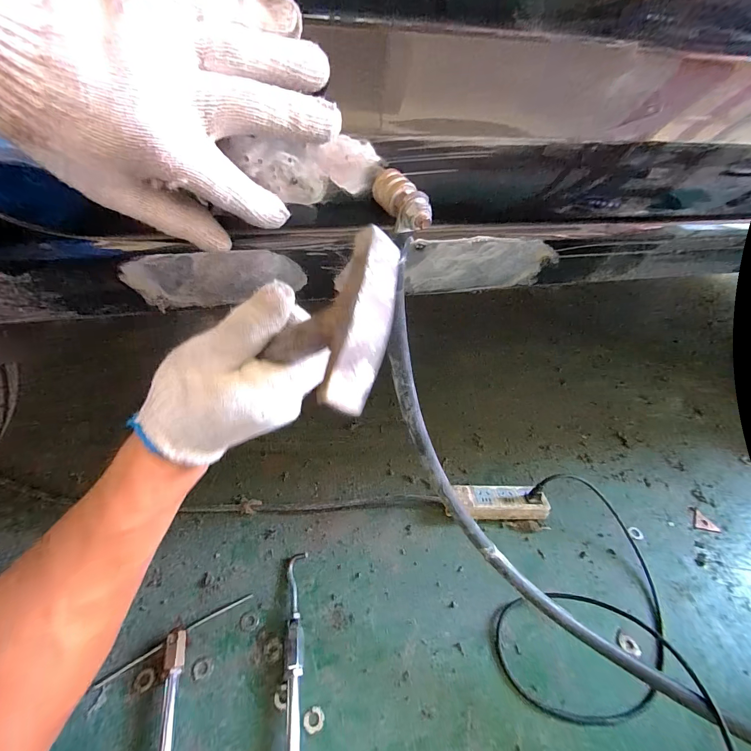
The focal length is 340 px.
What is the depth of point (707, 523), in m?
0.622
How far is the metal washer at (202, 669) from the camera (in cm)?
43.8
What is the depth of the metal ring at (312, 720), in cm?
41.0
